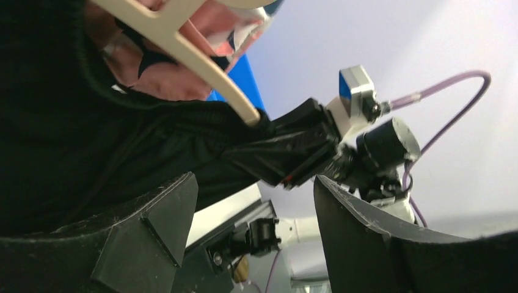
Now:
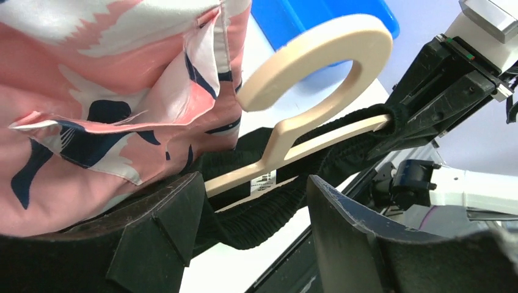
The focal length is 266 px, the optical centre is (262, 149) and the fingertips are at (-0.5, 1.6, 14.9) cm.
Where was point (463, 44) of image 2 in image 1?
[330, 114]
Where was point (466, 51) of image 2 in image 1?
[329, 117]
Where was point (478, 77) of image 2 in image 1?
[328, 129]
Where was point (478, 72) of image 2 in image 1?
[330, 128]
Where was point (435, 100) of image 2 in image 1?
[296, 134]
